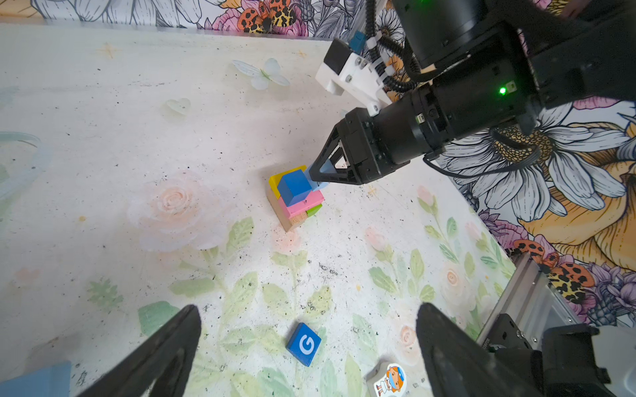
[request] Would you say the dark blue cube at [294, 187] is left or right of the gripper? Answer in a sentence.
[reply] To grasp the dark blue cube at [294, 187], the jaws have to slide left.
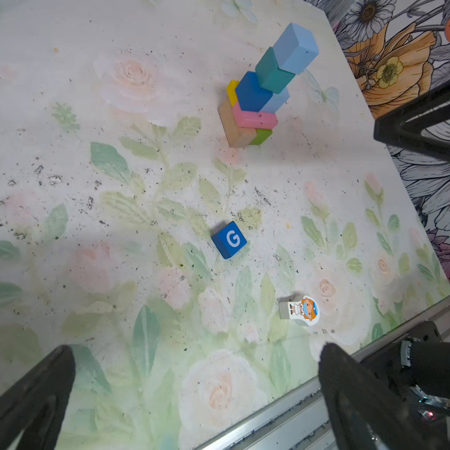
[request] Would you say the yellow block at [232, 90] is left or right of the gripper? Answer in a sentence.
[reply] To grasp the yellow block at [232, 90], the jaws have to slide right.
